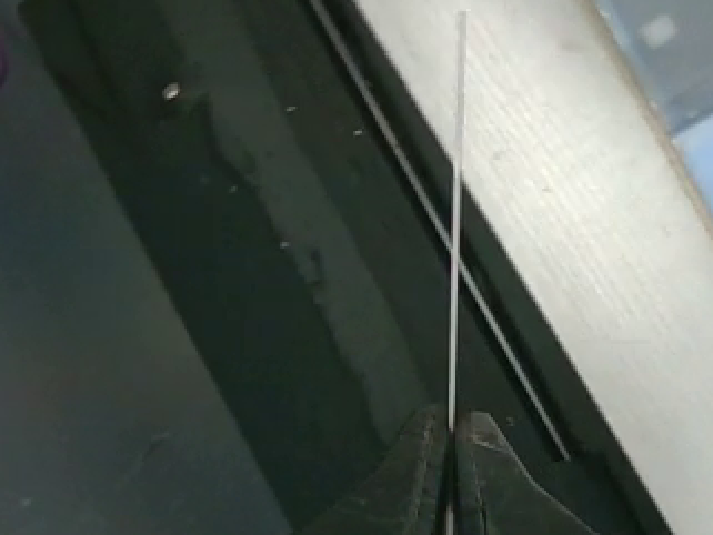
Estimate the true distance between point <634, 493> and point <647, 389>.
[1] 4.5 centimeters
[2] 2.8 centimeters
[3] 7.3 centimeters
1
Estimate the true distance between point <72, 385> and point <96, 125>.
[1] 46.6 centimeters
[2] 13.4 centimeters
[3] 87.0 centimeters
[4] 25.0 centimeters
2
Estimate the true distance between point <398, 14> and point <238, 231>.
[1] 5.8 centimeters
[2] 26.2 centimeters
[3] 12.3 centimeters
3
What's farther from the viewpoint: point <96, 125> or point <647, 389>?
[1] point <96, 125>
[2] point <647, 389>
1
In this picture, how far from the camera is point <634, 493>?
[1] 34.8 centimeters
[2] 16.5 centimeters
1
What is the distance between the camera and point <238, 231>?
[1] 16.8 centimeters
[2] 41.9 centimeters
[3] 10.7 centimeters
[4] 26.6 centimeters
2
